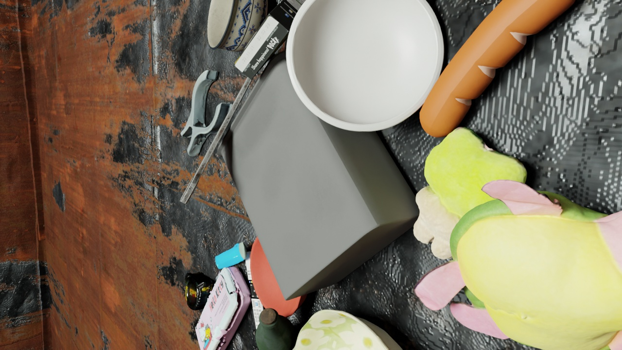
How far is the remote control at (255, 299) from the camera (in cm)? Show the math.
Edges: (246, 252), (258, 324)
True span parallel to the image plane ≈ 11.7 cm
Span in the image = √((258 − 246)² + (324 − 252)²) = 73 px
Focal length ≈ 450 px
Distance from the camera = focal length × true span / span in the image = 450 × 11.7 / 73 = 72.1 cm
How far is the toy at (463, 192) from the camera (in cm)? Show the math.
Edges: (507, 155), (421, 242)
True span parallel to the image plane ≈ 11.0 cm
Span in the image = √((507 − 421)² + (242 − 155)²) = 122 px
Distance from the camera = focal length × true span / span in the image = 450 × 11.0 / 122 = 40.6 cm
